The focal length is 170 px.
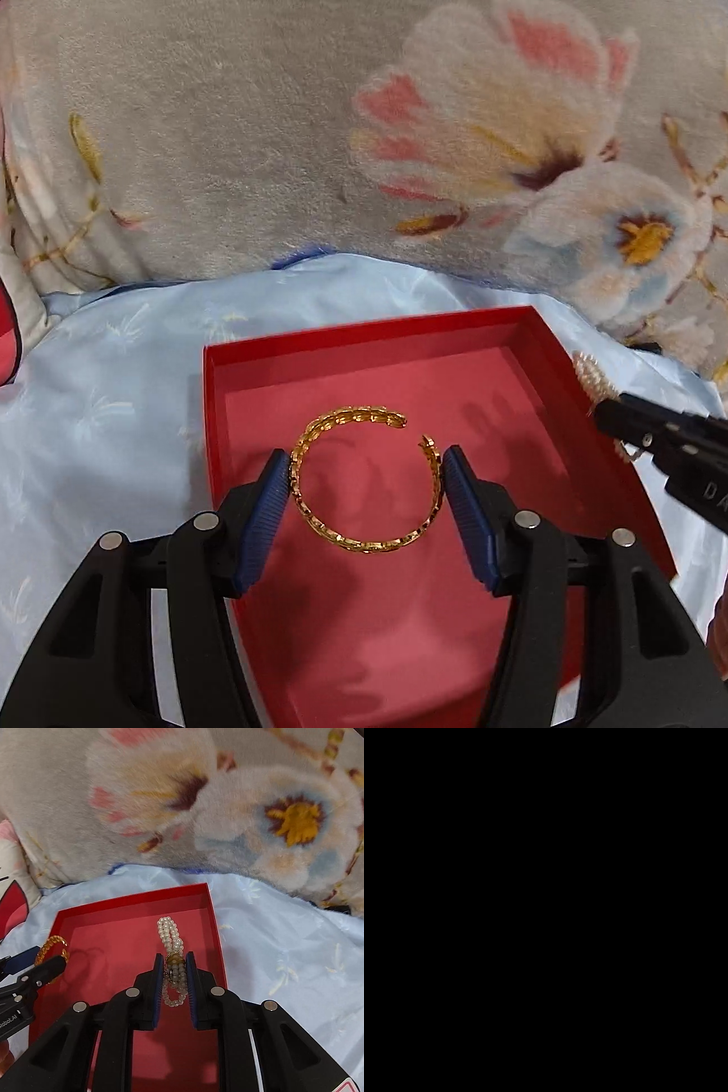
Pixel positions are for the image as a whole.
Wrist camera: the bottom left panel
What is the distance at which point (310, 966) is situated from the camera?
16.6cm

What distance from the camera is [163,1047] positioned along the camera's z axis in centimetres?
14.8

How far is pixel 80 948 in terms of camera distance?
0.240 m

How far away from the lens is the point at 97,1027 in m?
0.056

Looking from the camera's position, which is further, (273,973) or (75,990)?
(75,990)

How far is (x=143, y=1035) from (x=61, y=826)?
13.85 inches

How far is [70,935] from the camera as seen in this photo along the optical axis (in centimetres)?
25.5

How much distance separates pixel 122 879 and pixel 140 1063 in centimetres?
28.2

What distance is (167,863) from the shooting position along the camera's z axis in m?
0.268

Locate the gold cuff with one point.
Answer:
(52,948)

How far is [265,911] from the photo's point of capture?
207 mm

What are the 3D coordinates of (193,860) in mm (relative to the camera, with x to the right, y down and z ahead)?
(17, -73, 252)

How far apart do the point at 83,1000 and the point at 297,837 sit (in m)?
0.342

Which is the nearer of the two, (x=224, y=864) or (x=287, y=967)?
(x=287, y=967)

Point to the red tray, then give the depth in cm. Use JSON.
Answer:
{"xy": [132, 898], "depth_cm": 22.8}

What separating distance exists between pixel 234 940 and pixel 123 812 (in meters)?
0.221

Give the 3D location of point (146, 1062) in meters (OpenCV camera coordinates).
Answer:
(-0.039, 0.173, 0.136)

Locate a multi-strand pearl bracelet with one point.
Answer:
(170,934)

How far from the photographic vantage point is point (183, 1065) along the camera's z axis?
0.132 meters
